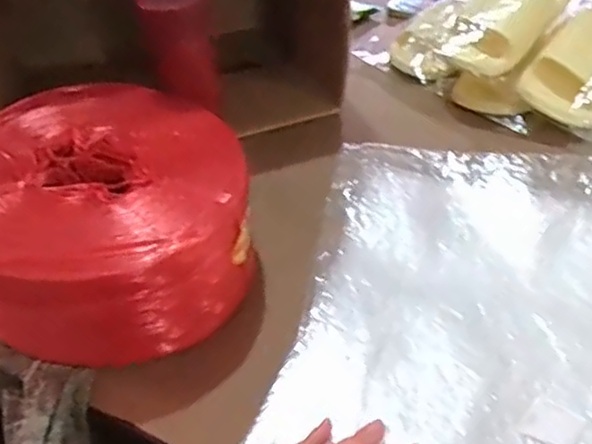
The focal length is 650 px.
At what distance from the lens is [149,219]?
0.54 metres

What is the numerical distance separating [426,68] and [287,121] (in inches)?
7.98

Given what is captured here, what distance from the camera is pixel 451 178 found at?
25.06 inches

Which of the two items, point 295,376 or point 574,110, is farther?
point 574,110

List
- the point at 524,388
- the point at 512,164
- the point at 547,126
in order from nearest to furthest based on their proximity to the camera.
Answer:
the point at 524,388
the point at 512,164
the point at 547,126

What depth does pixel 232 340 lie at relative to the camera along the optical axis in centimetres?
59.2

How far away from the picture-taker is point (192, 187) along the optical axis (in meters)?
0.55

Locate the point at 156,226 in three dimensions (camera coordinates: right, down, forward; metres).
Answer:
(-0.116, 0.004, 0.535)

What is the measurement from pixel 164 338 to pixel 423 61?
0.53 metres

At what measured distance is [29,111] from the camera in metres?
0.65

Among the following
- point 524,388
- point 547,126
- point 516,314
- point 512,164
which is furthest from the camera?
point 547,126

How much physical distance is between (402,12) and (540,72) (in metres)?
0.32

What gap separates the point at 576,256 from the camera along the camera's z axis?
57.1cm

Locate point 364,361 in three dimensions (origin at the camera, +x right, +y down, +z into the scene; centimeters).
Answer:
(5.3, 10.8, 50.7)

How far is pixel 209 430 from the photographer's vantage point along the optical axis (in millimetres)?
568

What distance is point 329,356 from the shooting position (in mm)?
510

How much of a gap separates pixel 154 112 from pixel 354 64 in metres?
0.36

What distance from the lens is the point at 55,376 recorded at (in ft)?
1.85

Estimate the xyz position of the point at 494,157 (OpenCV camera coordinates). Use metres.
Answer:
(0.196, -0.064, 0.650)

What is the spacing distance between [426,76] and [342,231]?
387 mm

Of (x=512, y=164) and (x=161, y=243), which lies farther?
(x=512, y=164)

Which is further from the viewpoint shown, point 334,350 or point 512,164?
point 512,164

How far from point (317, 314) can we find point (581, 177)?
28.2 cm
